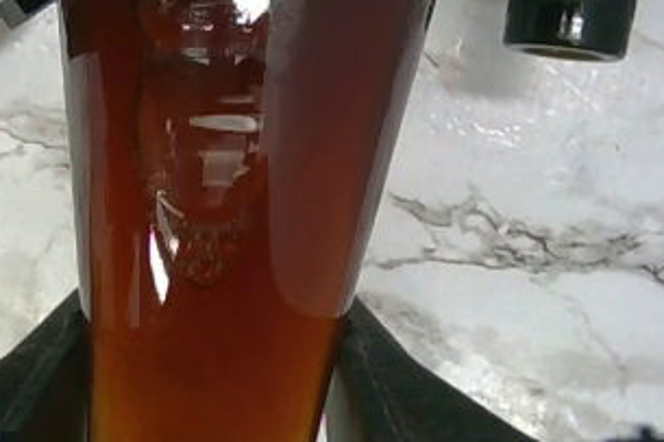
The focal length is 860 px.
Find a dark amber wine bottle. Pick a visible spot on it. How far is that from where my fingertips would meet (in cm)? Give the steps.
Where the fingertips would meet: pixel (223, 305), depth ≈ 14.9 cm
Dark amber wine bottle: pixel (247, 11), depth ≈ 10.1 cm
Forward = object depth - fingertip depth = 10.1 - 14.9 = -4.8 cm
Right of the fingertips ≈ 0.5 cm
Down from the fingertips ≈ -4.1 cm
Straight-line distance = sqrt(forward^2 + right^2 + down^2) = sqrt((-4.8)^2 + 0.5^2 + (-4.1)^2) = 6.3 cm
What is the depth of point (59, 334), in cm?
11.8
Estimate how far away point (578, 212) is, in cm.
29.0
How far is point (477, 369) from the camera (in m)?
0.299
